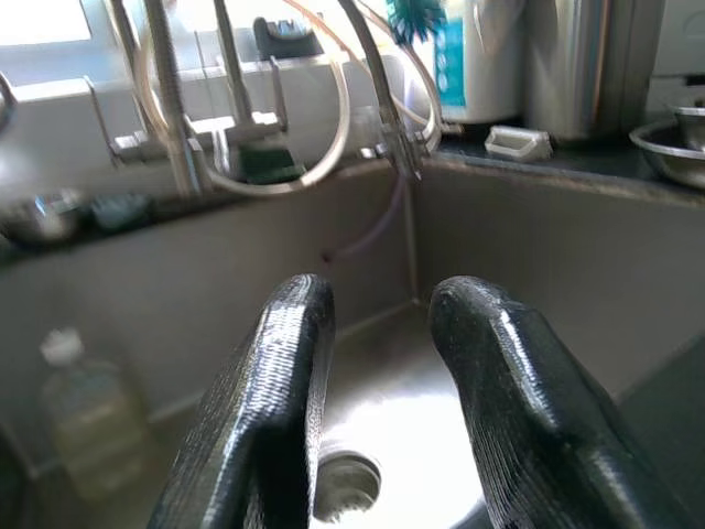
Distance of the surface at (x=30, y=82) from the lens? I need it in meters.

0.473 meters

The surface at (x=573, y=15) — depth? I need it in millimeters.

449 millimeters

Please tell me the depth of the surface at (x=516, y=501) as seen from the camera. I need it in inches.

2.5 inches

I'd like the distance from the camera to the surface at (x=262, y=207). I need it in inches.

20.4 inches

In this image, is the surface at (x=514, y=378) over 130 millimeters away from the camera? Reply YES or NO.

NO

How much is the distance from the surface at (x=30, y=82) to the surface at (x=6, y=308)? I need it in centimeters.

24.8 centimeters

